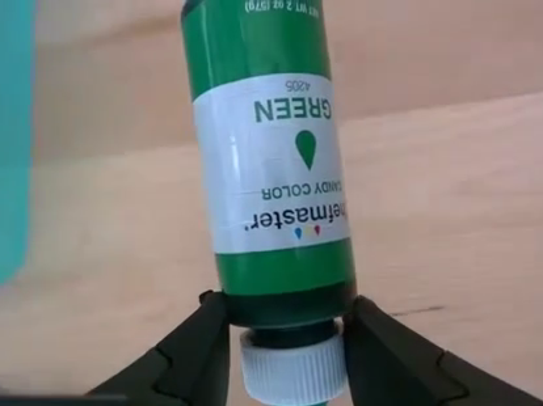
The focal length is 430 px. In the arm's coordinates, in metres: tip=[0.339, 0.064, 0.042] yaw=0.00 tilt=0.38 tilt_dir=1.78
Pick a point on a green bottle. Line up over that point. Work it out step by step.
Green bottle: at (272, 144)
Where the gripper would land: (283, 313)
Error right in the picture ~ -0.002 m
Error up in the picture ~ 0.038 m
Picture right, in the arm's axes = (cos(yaw), sin(yaw)) = (cos(0.00), sin(0.00)) = (1.000, 0.000)
Picture up, in the arm's axes = (-sin(yaw), cos(yaw)) = (0.000, 1.000)
Move = error right * picture right + error up * picture up = -0.002 * (1.000, 0.000) + 0.038 * (0.000, 1.000) = (-0.002, 0.038) m
Goal = tip + move = (0.339, 0.064) + (-0.002, 0.038) = (0.337, 0.102) m
Length of the move = sqrt((-0.002)**2 + 0.038**2) = 0.038 m
Lined up to begin with (within 0.02 m)? 0.038 >= 0.02, so no
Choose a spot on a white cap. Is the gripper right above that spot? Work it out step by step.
White cap: at (294, 372)
Where the gripper would land: (283, 313)
Error right in the picture ~ 0.003 m
Error up in the picture ~ -0.010 m
Picture right, in the arm's axes = (cos(yaw), sin(yaw)) = (cos(0.00), sin(0.00)) = (1.000, 0.000)
Picture up, in the arm's axes = (-sin(yaw), cos(yaw)) = (0.000, 1.000)
Move = error right * picture right + error up * picture up = 0.003 * (1.000, 0.000) + (-0.010) * (0.000, 1.000) = (0.003, -0.010) m
Goal = tip + move = (0.339, 0.064) + (0.003, -0.010) = (0.342, 0.054) m
Length of the move = sqrt(0.003**2 + (-0.010)**2) = 0.010 m
Lined up (within 0.02 m)? 0.010 < 0.02, so yes
